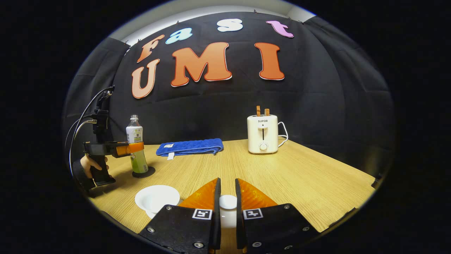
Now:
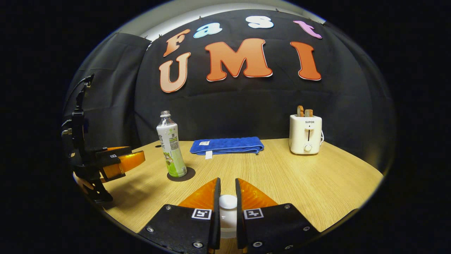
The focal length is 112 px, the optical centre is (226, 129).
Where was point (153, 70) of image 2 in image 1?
[127, 76]
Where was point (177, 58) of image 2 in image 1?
[148, 65]
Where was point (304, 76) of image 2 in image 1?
[265, 76]
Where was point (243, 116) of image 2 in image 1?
[204, 118]
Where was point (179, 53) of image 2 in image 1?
[150, 59]
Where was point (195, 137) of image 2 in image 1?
[162, 141]
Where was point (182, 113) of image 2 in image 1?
[149, 118]
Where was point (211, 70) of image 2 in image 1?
[176, 76]
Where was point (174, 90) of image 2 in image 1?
[143, 96]
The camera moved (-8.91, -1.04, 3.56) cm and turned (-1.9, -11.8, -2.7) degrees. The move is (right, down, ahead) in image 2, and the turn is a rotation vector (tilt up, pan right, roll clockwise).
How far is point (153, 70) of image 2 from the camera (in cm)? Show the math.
Same point in image 1: (127, 76)
Lens distortion: too large to triangulate
Depth ≈ 76.5 cm
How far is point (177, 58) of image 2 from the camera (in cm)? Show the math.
Same point in image 1: (148, 65)
Lens distortion: too large to triangulate
Depth ≈ 67.0 cm
